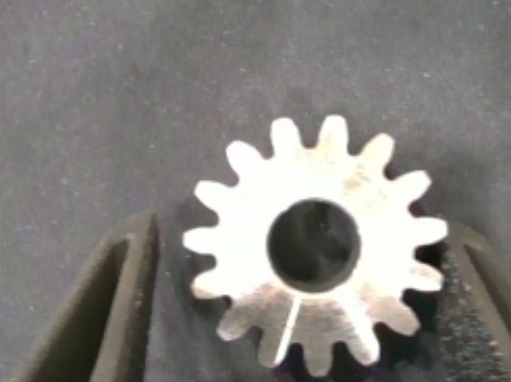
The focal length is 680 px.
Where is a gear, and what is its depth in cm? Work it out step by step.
Location: (318, 235)
Opposite edges: (296, 340), (341, 116)
Size in pixels = sqrt((341 - 296)**2 + (340 - 116)**2) = 228 px
Real size ~ 3.9 cm
Distance = focal length * real size / size in pixels = 680 * 3.9 / 228 = 11.6 cm
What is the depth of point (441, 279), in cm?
11.3
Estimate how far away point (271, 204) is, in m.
0.116
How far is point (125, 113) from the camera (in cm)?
13.6
